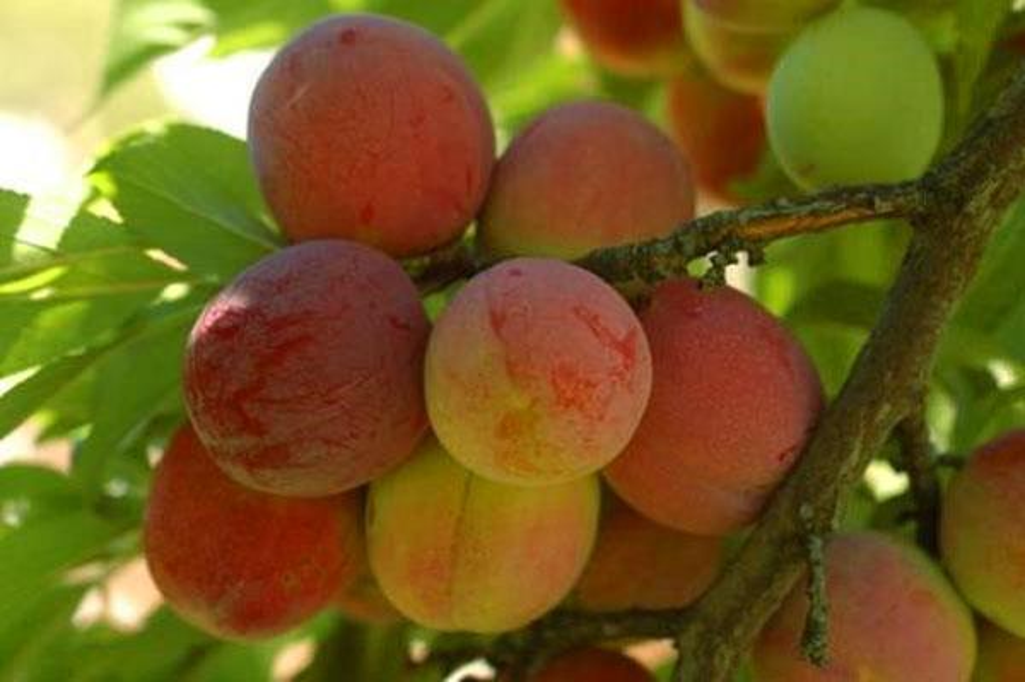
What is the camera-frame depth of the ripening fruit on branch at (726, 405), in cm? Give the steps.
Edge pixels: (739, 291), (688, 533)
Actual size across the line of sight ≈ 4.7 cm
Apparent size = √((739 - 688)² + (533 - 291)²) = 247 px
Focal length ≈ 3280 px
Depth = focal length × actual size / apparent size = 3280 × 4.7 / 247 = 62.4 cm
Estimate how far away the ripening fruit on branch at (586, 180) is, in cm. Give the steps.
Edge pixels: (486, 199), (695, 198)
Actual size across the line of sight ≈ 4.2 cm
Apparent size = √((695 - 486)² + (199 - 198)²) = 209 px
Depth = focal length × actual size / apparent size = 3280 × 4.2 / 209 = 65.9 cm
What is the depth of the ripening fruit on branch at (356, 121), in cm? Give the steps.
Edge pixels: (247, 136), (494, 136)
Actual size across the line of sight ≈ 4.8 cm
Apparent size = 494 - 247 = 247 px
Depth = focal length × actual size / apparent size = 3280 × 4.8 / 247 = 63.7 cm
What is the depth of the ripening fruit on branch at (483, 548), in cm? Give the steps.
Edge pixels: (366, 536), (596, 536)
Actual size across the line of sight ≈ 4.4 cm
Apparent size = 596 - 366 = 230 px
Depth = focal length × actual size / apparent size = 3280 × 4.4 / 230 = 62.7 cm
